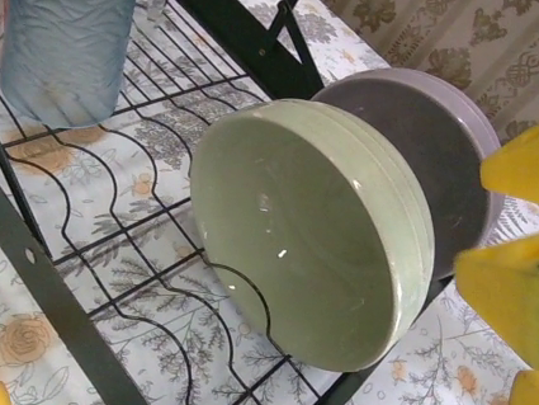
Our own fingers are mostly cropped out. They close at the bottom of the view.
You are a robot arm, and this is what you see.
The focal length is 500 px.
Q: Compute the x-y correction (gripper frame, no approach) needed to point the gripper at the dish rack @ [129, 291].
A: left: 7.8cm, down: 10.8cm
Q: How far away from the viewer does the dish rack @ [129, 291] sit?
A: approximately 31.6cm
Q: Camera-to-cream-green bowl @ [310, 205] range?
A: approximately 29.9cm
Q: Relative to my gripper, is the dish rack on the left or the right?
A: left
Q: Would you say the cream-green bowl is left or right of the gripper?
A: right
